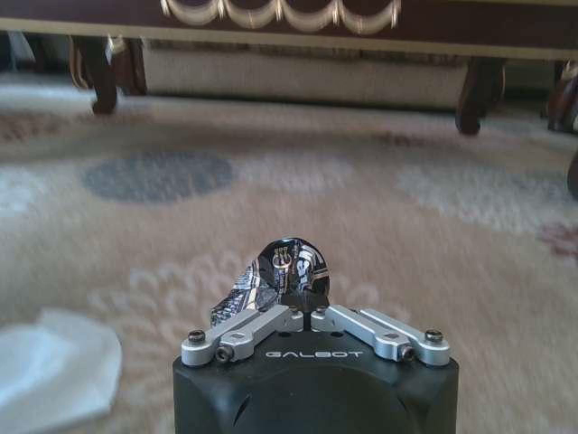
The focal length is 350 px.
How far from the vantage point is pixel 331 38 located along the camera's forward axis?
68.7 centimetres

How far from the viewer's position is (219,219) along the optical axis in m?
0.669

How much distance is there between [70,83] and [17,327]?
7.582 feet

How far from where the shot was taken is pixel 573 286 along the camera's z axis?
0.527 m

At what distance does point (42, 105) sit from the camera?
61.34 inches

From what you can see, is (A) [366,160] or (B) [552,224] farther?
(A) [366,160]

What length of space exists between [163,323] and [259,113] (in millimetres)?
1382

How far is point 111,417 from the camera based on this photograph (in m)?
0.312

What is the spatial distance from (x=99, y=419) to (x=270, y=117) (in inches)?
55.89

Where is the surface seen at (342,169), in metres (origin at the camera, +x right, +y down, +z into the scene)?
(0.159, -0.135, 0.963)

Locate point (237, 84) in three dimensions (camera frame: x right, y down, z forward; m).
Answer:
(-0.242, -0.691, 1.810)

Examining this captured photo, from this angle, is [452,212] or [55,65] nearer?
[452,212]

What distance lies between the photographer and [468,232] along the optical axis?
2.188 ft

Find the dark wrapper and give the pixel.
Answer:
(286,268)

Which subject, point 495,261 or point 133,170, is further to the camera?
point 133,170

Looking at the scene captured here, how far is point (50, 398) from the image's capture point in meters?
0.304

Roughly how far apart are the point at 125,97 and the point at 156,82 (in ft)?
0.658

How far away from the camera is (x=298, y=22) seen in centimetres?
67.4
